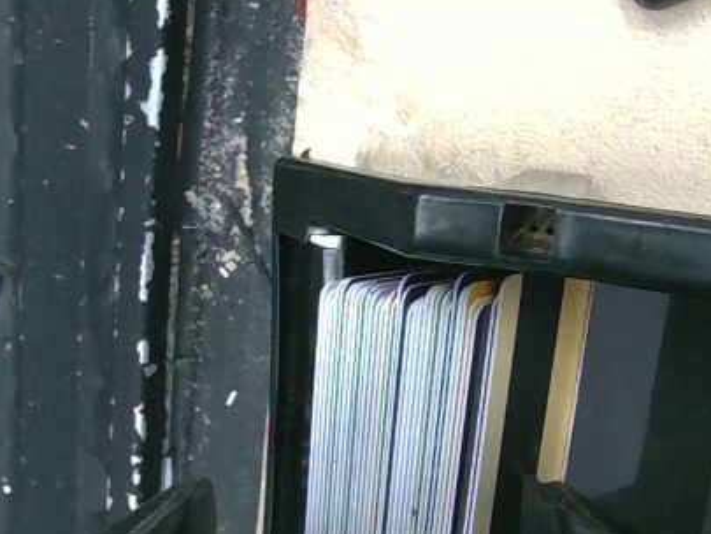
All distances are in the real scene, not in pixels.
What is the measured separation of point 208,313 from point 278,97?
0.07 m

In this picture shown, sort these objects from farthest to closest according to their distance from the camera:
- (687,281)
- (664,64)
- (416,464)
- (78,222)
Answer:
(78,222), (664,64), (416,464), (687,281)

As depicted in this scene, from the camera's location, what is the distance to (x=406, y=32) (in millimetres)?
179

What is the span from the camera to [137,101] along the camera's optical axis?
19.8cm

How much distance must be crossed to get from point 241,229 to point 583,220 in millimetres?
136

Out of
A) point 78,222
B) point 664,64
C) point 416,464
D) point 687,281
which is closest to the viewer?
point 687,281

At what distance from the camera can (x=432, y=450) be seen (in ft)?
0.43

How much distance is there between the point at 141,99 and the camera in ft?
0.65

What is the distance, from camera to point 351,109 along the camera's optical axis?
0.607ft

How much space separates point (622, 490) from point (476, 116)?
0.10m

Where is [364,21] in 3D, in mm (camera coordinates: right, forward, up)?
(2, 181, 56)

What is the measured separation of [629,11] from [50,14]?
141 millimetres

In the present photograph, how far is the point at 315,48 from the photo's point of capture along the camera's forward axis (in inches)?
7.29

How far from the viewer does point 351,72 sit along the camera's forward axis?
0.602 feet

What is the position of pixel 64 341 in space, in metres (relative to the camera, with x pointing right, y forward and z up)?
(-0.082, 0.217, -0.021)

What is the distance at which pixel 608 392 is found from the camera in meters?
0.17

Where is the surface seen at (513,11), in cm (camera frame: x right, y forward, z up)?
(3.5, 17.1, 5.6)

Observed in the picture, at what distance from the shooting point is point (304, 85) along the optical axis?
0.19m

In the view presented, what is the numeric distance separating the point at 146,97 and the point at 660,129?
0.405ft

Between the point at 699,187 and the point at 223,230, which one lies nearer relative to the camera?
the point at 699,187

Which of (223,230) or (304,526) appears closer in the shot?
(304,526)

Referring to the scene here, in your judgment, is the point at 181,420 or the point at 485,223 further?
the point at 181,420
